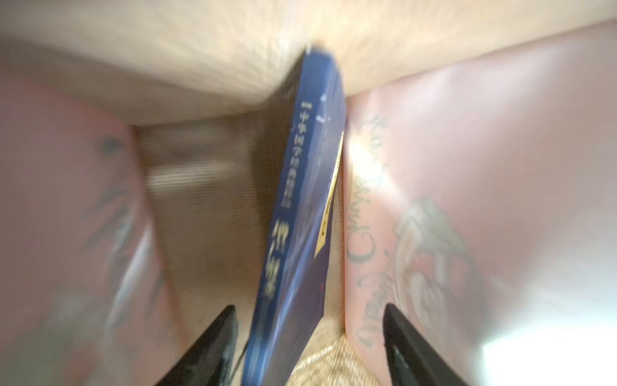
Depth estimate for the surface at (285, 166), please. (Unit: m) 0.083 m
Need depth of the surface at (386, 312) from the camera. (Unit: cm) 9.0 cm
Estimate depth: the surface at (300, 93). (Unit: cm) 7.7 cm
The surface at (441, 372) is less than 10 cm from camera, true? Yes
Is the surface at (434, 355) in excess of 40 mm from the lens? Yes
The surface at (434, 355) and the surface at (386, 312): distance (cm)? 2.4 cm
